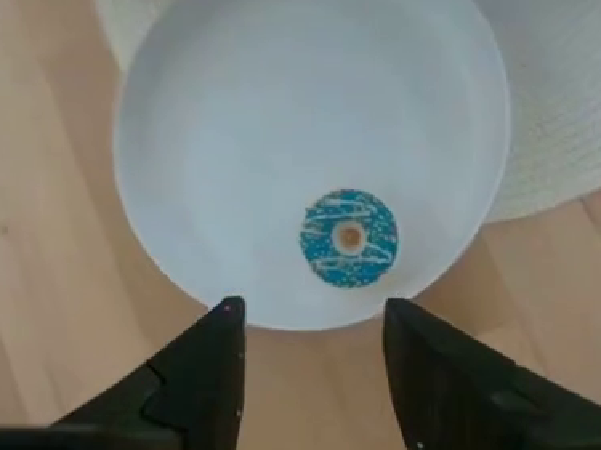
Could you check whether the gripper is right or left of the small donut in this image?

Left.

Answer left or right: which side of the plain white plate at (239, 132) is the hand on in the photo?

Right.

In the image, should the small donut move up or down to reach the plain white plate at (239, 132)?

Up.

